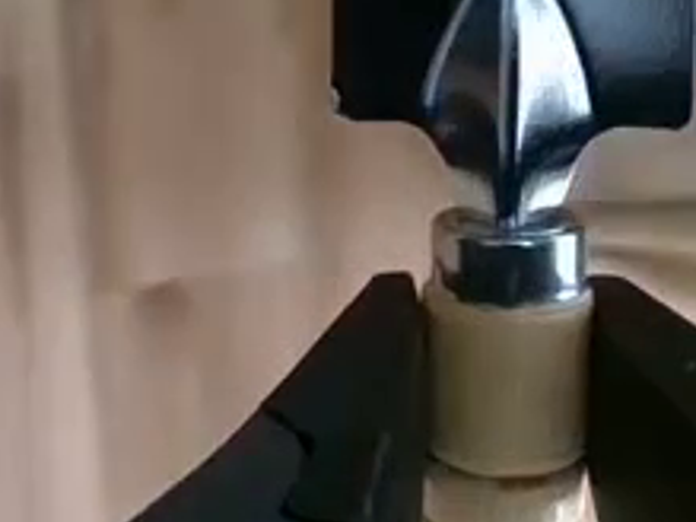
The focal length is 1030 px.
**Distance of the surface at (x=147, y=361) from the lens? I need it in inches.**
8.8 inches

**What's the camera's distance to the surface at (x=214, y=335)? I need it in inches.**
9.0 inches

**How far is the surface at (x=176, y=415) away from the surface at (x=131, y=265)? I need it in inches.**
1.3 inches

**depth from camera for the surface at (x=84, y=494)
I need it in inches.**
8.7 inches

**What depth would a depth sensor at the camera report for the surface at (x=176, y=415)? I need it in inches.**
8.9 inches

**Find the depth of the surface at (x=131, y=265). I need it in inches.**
8.6 inches

